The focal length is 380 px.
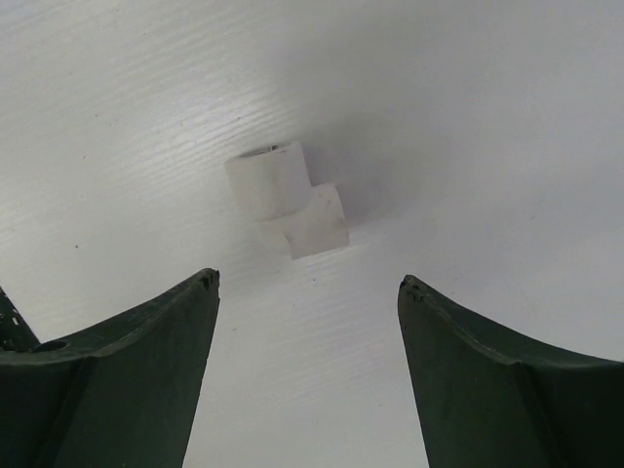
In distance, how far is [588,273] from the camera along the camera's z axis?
0.760 ft

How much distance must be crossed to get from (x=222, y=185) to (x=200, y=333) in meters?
0.099

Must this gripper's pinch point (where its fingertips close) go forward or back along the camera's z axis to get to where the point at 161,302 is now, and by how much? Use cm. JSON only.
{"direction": "back", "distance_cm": 4.4}

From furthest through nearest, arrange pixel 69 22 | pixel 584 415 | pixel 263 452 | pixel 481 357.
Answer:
pixel 263 452
pixel 69 22
pixel 481 357
pixel 584 415

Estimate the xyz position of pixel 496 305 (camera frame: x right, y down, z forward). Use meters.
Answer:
(0.114, 0.045, 0.237)

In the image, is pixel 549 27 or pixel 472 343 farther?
pixel 549 27

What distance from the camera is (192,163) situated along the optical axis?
0.201 meters

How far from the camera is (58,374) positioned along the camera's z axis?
0.185 ft

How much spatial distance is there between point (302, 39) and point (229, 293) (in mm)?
144

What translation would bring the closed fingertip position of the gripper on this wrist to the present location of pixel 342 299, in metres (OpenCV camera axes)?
(0.020, 0.022, 0.081)

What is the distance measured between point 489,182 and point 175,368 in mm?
184

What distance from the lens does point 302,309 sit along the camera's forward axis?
0.232 m

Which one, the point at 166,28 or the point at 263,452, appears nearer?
the point at 166,28

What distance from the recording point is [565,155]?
20.7 centimetres

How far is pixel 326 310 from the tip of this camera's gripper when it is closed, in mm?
89

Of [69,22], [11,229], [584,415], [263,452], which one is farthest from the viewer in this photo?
[263,452]

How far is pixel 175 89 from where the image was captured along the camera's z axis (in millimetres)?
188

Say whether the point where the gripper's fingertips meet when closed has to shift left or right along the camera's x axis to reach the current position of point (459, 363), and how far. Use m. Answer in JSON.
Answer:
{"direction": "right", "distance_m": 0.036}

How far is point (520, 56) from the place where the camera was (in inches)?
7.47

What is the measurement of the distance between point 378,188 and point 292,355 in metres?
0.118

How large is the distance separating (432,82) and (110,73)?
16.0 cm

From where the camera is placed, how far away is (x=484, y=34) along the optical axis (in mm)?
186

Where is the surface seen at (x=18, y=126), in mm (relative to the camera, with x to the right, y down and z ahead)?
(-150, -54, 191)

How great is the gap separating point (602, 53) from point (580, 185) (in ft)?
0.223

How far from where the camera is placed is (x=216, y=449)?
267mm

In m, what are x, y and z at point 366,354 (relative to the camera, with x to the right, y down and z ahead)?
(0.034, 0.078, 0.245)

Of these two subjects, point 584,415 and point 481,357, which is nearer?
point 584,415
